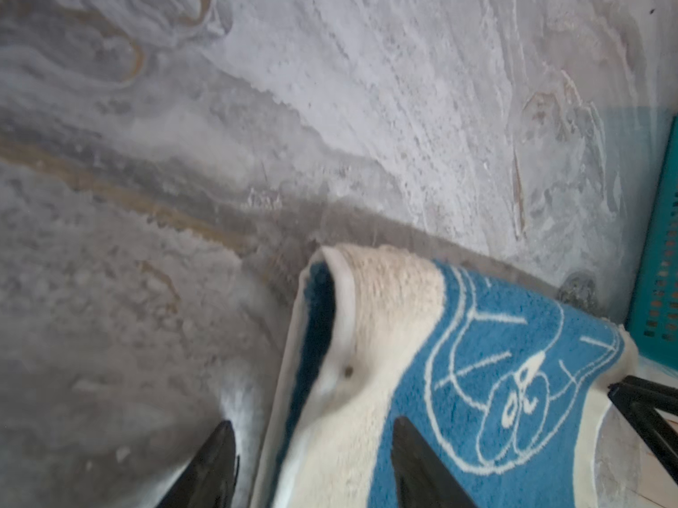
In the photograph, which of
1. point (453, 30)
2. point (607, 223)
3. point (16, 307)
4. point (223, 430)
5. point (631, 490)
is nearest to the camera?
point (16, 307)

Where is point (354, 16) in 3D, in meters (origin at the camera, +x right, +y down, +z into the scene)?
(0.005, -0.080, 0.112)

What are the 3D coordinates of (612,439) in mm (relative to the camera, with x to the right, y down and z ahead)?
(331, 211, 389)

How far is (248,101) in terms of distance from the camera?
0.092 m

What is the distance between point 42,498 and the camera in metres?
0.068

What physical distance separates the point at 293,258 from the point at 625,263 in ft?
1.298

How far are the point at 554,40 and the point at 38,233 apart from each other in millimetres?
273

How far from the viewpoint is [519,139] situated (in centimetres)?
19.0

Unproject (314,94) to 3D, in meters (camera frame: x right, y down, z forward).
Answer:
(-0.009, -0.052, 0.105)

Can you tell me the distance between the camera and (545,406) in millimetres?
227

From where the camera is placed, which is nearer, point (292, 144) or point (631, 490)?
point (292, 144)

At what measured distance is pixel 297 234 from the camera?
0.105 meters

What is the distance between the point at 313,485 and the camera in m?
0.106

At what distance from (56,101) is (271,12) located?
2.54 inches

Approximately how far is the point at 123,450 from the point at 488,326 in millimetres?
157

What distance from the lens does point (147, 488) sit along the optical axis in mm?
82

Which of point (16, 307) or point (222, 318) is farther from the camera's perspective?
point (222, 318)

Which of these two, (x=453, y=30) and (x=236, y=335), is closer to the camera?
(x=236, y=335)

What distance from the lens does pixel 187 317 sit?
8.6 cm

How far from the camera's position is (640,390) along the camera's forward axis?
25.9 centimetres

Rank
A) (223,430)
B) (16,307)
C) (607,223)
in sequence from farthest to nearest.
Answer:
(607,223) > (223,430) > (16,307)

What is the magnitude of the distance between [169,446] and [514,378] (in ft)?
0.629

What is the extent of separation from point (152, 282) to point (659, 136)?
0.510m
